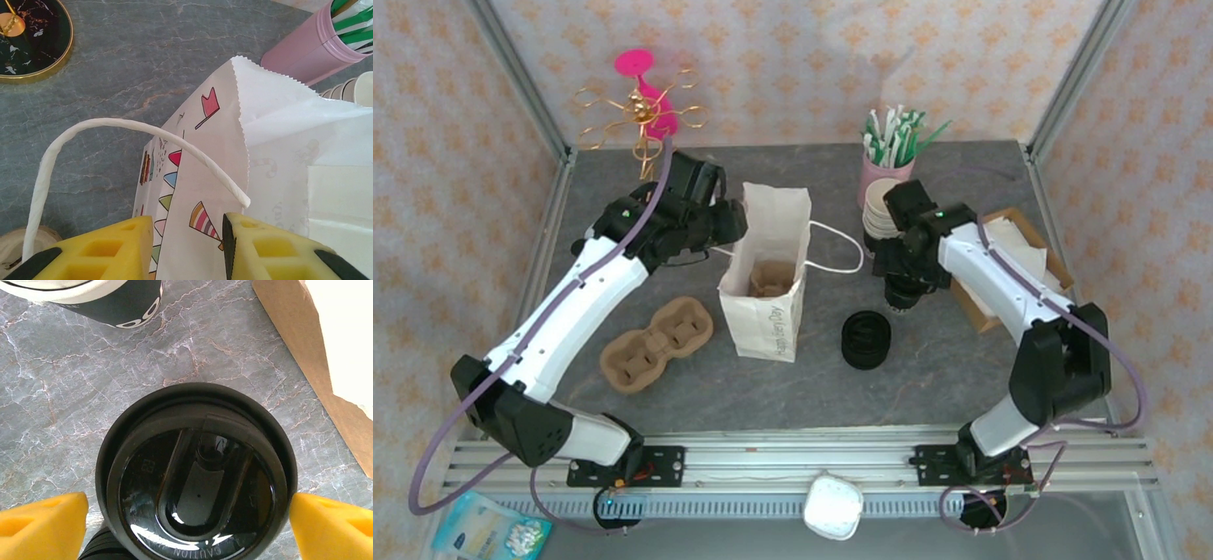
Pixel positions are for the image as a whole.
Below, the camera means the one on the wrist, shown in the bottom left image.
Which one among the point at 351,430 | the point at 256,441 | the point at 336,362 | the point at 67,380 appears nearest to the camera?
the point at 256,441

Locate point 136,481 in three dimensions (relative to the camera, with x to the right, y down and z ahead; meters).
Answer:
(-0.022, 0.027, 0.096)

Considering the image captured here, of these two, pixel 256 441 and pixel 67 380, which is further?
pixel 67 380

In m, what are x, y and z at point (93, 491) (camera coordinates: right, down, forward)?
(-0.092, 0.071, 0.219)

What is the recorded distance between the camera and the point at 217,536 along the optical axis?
0.100 m

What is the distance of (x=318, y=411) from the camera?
0.670 feet

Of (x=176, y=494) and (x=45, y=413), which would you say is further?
(x=45, y=413)

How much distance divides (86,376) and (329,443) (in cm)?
22.9

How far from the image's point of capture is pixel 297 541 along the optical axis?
0.278 ft

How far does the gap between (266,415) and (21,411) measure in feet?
0.711

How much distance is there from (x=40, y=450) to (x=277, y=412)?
0.223m

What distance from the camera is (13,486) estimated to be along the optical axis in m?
0.219

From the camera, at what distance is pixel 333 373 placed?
11.7cm

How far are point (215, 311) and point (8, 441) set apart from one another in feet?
0.737

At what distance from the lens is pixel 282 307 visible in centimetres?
16.5

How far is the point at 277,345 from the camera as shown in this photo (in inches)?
7.73

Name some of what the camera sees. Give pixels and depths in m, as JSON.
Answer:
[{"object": "lidded coffee cup", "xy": [195, 477], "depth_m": 0.095}]

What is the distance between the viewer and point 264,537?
0.327 ft
